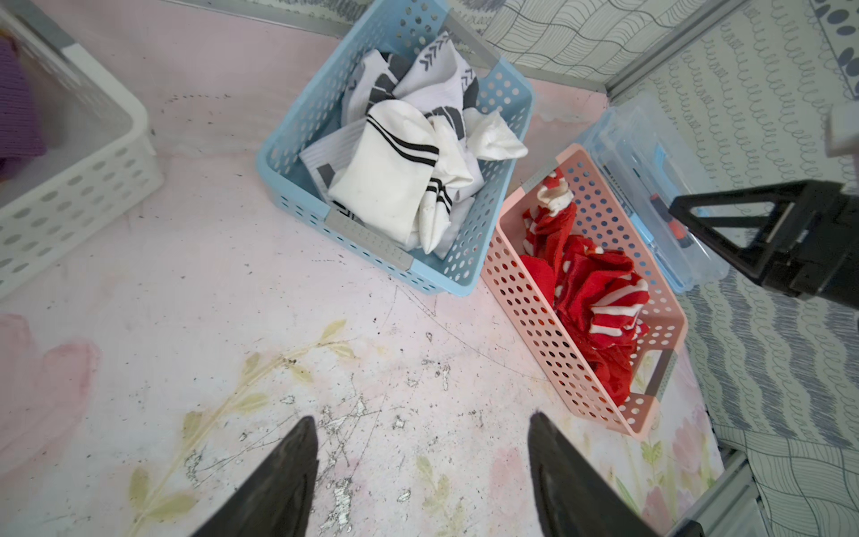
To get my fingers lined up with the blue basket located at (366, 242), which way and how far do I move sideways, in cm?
Left by 4.6 centimetres
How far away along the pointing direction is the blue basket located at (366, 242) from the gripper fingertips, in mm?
165 millimetres
